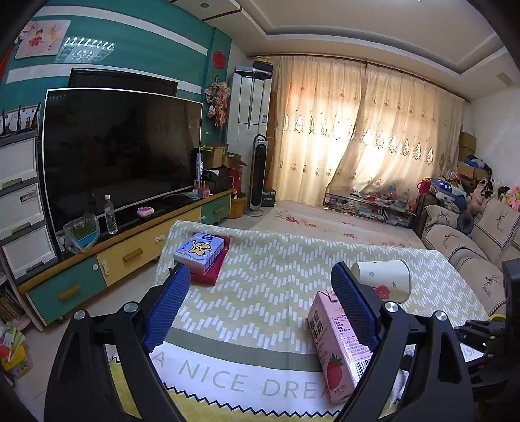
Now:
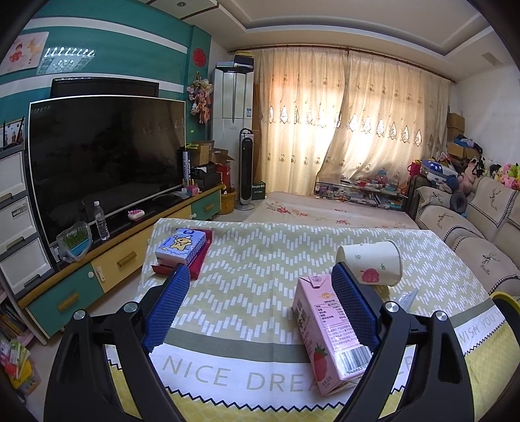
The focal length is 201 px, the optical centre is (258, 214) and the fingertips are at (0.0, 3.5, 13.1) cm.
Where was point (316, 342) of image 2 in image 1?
[332, 352]
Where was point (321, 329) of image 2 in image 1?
[339, 341]
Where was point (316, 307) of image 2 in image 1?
[333, 320]
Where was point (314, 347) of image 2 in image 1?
[329, 357]
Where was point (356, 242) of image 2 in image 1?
[368, 259]
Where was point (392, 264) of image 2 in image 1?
[402, 283]
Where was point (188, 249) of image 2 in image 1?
[207, 255]
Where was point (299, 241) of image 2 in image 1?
[315, 254]
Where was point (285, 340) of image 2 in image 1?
[300, 349]
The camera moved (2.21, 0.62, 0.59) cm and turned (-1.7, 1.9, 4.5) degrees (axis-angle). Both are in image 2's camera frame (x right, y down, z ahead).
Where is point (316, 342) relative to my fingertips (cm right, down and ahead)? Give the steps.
Same point in image 1: (332, 352)
Lens distortion: too large to triangulate
Estimated depth ~ 14.0 cm
Right of the camera ~ 5.0 cm
Down from the camera ~ 10.9 cm
Offset = (right, down, depth) - fingertips = (5.0, 10.9, 14.0) - (0.0, 3.5, 13.1) = (5.0, 7.4, 0.9) cm
Between the fingers? no
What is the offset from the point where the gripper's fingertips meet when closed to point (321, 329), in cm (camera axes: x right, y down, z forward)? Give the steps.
Same point in image 1: (339, 341)
Lens distortion: too large to triangulate
Estimated depth ~ 13.7 cm
Right of the camera ~ 5.2 cm
Down from the camera ~ 9.3 cm
Offset = (right, down, depth) - fingertips = (5.2, 9.3, 13.7) - (0.0, 3.5, 13.1) = (5.2, 5.8, 0.6) cm
Between the fingers? no
